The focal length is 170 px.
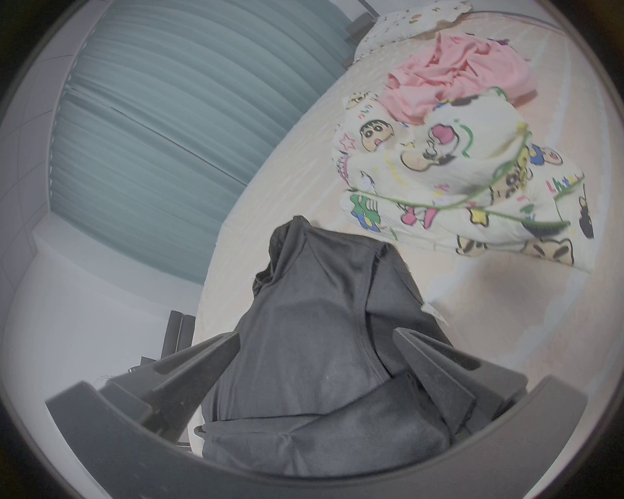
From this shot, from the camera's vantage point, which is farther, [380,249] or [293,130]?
[293,130]

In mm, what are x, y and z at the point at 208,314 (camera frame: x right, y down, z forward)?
(-404, 253, 572)

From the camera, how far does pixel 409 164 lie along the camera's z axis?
0.364ft

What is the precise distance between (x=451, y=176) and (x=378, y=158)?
6.7 centimetres

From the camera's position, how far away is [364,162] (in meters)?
0.15

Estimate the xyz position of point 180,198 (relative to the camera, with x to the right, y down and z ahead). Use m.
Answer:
(-1.269, -0.489, 1.337)

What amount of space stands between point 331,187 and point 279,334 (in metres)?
0.25

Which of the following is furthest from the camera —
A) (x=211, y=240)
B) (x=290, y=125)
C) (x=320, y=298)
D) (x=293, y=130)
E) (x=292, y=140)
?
(x=211, y=240)

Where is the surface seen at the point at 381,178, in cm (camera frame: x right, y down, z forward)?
(6.4, -6.5, 14.0)

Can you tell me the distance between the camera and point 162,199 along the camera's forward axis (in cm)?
127.2

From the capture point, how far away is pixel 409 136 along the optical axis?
0.17m

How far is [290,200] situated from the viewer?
39.8 centimetres

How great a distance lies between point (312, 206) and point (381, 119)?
0.19 m

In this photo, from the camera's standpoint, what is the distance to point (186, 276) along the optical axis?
1.96m

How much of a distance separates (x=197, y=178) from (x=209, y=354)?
1.71 meters

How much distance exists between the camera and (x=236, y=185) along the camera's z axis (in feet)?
4.64

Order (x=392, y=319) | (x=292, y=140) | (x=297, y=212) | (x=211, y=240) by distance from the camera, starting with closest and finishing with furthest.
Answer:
1. (x=392, y=319)
2. (x=297, y=212)
3. (x=292, y=140)
4. (x=211, y=240)

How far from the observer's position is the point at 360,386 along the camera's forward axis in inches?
4.67

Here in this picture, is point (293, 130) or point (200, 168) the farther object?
point (200, 168)

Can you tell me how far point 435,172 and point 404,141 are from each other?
10.9cm

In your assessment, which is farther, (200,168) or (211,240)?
(211,240)

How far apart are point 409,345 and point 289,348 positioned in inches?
6.59

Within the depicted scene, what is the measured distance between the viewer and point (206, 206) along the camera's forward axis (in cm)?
146.9
